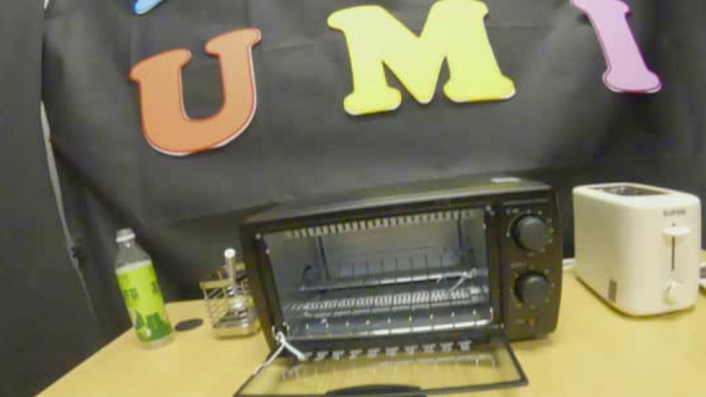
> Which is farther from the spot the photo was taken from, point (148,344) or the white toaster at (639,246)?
point (148,344)
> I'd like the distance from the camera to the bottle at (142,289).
around 57.3 cm
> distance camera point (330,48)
around 85.4 cm
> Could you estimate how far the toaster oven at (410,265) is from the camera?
around 62.8 cm
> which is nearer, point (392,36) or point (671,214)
point (671,214)
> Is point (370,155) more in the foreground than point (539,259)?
no
